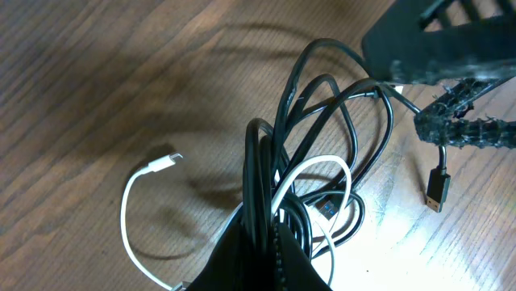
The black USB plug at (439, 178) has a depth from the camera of 23.4 centimeters.
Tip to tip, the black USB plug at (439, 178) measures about 3.9 centimeters.
